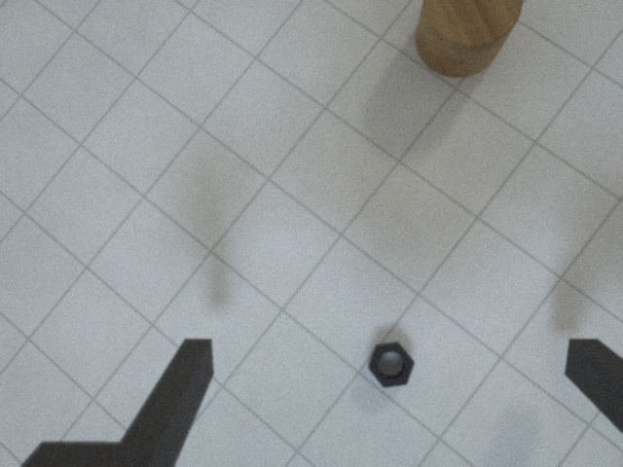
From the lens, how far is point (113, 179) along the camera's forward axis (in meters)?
0.17

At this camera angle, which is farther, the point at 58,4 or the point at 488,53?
the point at 58,4

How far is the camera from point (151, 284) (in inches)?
6.40

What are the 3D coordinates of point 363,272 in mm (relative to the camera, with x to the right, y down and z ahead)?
(18, 13, 156)

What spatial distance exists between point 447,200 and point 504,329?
0.151 feet

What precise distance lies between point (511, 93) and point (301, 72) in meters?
0.07

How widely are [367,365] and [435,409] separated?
0.084 ft

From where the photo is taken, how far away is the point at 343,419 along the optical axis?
0.494ft

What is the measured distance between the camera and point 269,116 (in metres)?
0.17

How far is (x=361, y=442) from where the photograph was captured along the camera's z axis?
0.489 ft

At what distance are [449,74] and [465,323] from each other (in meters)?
0.09

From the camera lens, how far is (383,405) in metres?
0.15

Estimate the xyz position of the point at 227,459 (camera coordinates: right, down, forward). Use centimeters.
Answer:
(-2.8, 7.5, 15.3)

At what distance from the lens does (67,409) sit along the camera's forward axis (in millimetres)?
160

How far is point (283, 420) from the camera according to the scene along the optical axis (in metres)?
0.15
